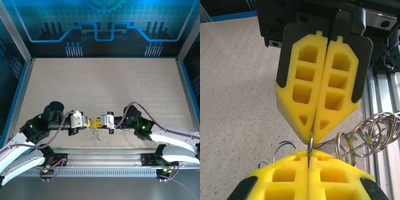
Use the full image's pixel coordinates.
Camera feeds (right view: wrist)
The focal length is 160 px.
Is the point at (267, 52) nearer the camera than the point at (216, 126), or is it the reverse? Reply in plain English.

The point at (216, 126).

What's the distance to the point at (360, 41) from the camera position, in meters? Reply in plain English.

I'd estimate 0.096 m.

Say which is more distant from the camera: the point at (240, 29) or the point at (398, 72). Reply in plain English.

The point at (240, 29), I'd say.

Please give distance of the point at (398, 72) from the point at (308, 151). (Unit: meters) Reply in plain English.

About 0.385 m, straight-line.

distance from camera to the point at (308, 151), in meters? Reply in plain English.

Close to 0.087 m.

